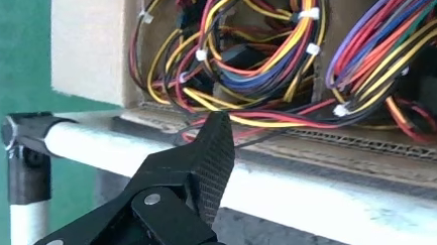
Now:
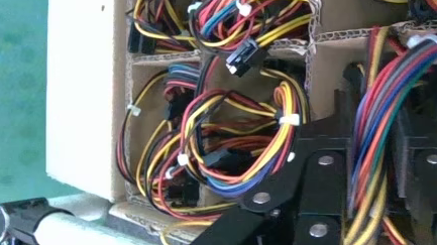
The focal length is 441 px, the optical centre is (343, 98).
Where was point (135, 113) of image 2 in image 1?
[148, 21]
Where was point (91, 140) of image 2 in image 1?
[101, 49]
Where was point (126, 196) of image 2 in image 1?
[137, 102]
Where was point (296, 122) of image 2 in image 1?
[315, 16]
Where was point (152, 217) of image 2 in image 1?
[166, 117]
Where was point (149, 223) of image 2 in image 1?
[163, 123]
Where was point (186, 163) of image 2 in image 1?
[203, 59]
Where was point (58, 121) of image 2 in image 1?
[64, 34]
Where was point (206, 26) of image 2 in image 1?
out of view
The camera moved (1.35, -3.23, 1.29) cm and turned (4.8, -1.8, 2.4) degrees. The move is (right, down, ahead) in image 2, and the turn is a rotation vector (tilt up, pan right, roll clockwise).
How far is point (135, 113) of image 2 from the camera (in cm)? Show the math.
Same point in image 1: (148, 21)
Lens distortion: small
Without the rotation = (148, 21) rotated by (-4.8, 1.8, -2.4) degrees = (164, 67)
Parallax in y = 67 − 113 = -46 px
Pixels from centre = 67 − 98 = -31 px
Depth = (focal length × move down − pixels from centre × move ahead) ÷ parallax = (441 × (-3.23) − (-31) × 1.29) ÷ (-46) = (-1424.43 − (-39.99)) ÷ (-46) = -1384.44 ÷ (-46) = 30.1 cm
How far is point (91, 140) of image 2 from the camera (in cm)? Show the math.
Same point in image 1: (101, 49)
Lens distortion: small
Without the rotation = (101, 49) rotated by (-4.8, 1.8, -2.4) degrees = (119, 96)
Parallax in y = 96 − 140 = -44 px
Pixels from centre = 96 − 98 = -2 px
Depth = (focal length × move down − pixels from centre × move ahead) ÷ parallax = (441 × (-3.23) − (-2) × 1.29) ÷ (-44) = (-1424.43 − (-2.58)) ÷ (-44) = -1421.85 ÷ (-44) = 32.3 cm
